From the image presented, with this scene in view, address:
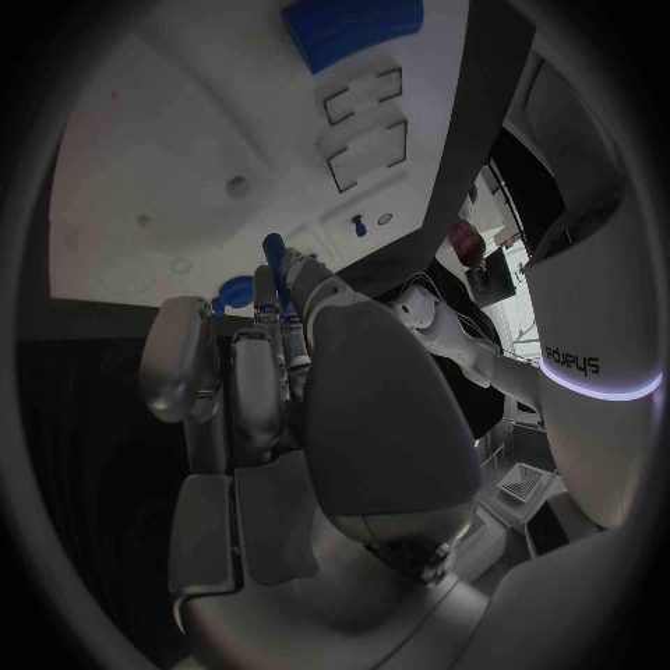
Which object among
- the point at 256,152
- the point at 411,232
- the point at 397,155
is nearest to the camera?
the point at 256,152

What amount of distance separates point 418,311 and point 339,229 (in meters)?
0.27

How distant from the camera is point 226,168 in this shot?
9.5 cm

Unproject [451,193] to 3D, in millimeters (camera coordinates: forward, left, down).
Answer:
(237, -199, -184)

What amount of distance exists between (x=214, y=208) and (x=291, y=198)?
0.07 m

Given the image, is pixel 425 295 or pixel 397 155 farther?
pixel 425 295

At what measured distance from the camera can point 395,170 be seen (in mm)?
168

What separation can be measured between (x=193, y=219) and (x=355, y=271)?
33.0 cm

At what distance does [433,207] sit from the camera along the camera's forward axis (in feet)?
0.86

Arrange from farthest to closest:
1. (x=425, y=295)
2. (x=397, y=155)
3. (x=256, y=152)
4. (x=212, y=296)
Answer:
1. (x=425, y=295)
2. (x=212, y=296)
3. (x=397, y=155)
4. (x=256, y=152)

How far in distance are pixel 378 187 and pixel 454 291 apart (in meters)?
1.42

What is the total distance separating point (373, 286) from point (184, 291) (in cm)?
50.3

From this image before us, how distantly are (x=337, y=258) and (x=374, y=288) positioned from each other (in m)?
0.33

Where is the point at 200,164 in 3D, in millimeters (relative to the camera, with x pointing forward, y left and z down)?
(82, 80, -84)

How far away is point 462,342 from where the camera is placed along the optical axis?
468 mm

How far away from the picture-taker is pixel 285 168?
0.13 m

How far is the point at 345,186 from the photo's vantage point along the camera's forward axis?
14.6cm

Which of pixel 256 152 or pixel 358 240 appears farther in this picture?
pixel 358 240

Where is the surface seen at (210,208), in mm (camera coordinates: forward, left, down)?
(114, 91, -77)

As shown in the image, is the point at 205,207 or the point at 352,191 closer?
the point at 205,207

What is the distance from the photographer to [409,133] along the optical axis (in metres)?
0.12

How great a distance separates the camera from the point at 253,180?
0.11 metres

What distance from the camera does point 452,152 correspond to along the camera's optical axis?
15.7cm
